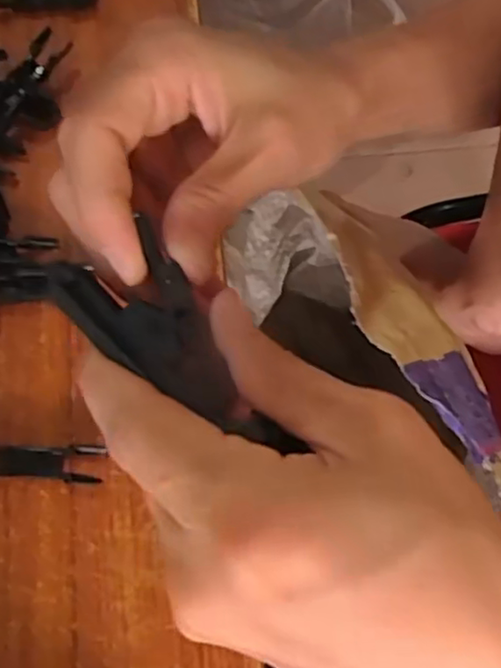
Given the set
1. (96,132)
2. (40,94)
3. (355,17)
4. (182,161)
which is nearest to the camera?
(96,132)

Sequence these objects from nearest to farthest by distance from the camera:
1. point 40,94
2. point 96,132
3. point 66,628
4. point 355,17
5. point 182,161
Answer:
point 96,132 < point 182,161 < point 66,628 < point 40,94 < point 355,17

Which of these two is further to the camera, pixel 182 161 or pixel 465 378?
pixel 465 378

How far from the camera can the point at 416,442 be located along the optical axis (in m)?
0.149

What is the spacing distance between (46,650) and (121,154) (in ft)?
0.578

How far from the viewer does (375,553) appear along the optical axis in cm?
13.1

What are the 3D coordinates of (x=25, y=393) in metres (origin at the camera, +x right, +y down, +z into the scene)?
(-0.088, 0.022, 0.264)

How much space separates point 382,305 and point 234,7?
0.570m

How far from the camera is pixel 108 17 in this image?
30.1 cm

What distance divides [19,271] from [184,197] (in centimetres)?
11.7

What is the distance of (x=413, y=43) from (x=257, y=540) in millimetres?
208

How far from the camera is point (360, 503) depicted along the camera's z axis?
134mm

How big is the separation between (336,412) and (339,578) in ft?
0.127

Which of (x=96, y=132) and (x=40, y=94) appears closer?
(x=96, y=132)

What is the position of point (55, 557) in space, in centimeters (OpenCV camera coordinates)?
(-7.0, 7.9, 24.9)

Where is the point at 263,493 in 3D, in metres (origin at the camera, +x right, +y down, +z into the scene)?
(0.003, 0.031, 0.131)

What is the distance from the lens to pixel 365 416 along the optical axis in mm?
155

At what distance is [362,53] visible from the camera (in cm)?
22.6

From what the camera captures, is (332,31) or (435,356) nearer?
(435,356)

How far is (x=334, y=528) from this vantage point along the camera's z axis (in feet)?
0.426

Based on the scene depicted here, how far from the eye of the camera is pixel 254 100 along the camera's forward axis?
0.605 feet

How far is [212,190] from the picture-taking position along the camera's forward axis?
0.179 metres

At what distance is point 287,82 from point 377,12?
2.241ft
